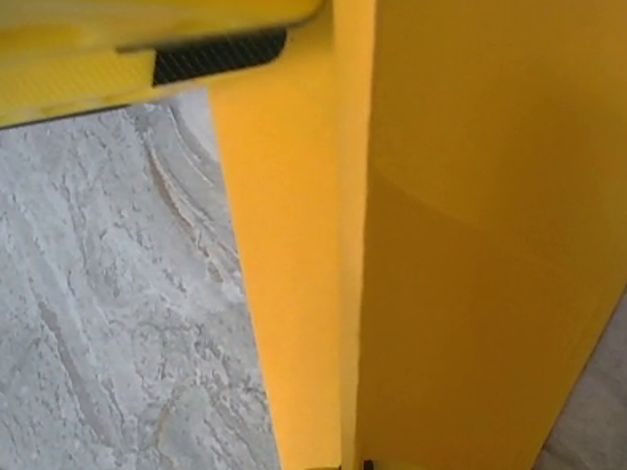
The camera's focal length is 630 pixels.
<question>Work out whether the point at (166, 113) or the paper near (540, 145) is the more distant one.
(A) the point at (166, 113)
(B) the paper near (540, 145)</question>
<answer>(A) the point at (166, 113)</answer>
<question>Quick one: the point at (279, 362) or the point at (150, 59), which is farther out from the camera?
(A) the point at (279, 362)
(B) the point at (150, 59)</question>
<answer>(A) the point at (279, 362)</answer>
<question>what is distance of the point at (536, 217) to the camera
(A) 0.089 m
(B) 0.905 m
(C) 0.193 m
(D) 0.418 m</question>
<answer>(A) 0.089 m</answer>
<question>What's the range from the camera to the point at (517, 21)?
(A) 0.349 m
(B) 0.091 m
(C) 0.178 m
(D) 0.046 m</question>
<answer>(B) 0.091 m</answer>
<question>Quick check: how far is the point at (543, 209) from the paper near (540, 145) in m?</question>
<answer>0.009 m</answer>
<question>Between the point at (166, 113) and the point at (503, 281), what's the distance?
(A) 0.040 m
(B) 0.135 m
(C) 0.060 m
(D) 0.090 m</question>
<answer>(D) 0.090 m</answer>
